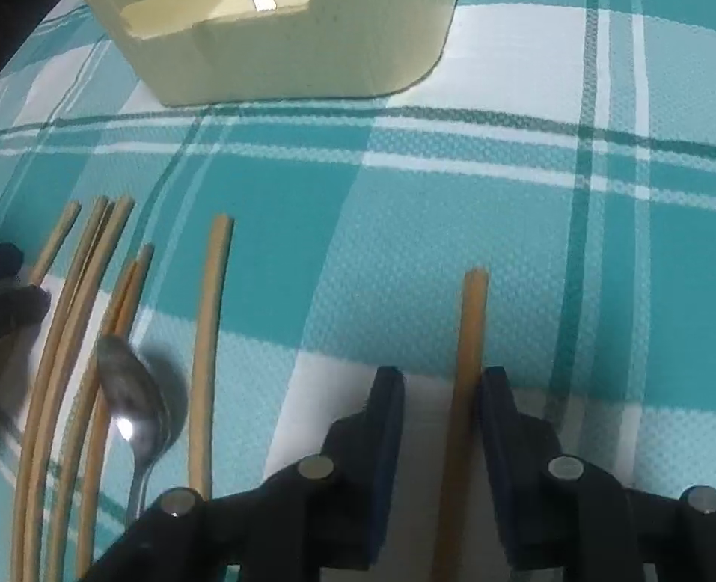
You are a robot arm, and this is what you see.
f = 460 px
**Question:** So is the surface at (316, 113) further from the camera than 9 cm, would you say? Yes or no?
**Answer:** yes

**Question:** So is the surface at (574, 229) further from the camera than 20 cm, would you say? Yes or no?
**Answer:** no

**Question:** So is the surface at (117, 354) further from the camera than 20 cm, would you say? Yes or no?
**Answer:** no

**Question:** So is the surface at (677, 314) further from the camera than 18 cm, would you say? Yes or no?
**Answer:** no

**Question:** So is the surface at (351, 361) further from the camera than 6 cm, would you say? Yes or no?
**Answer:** yes

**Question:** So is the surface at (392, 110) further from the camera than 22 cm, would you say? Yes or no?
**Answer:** no

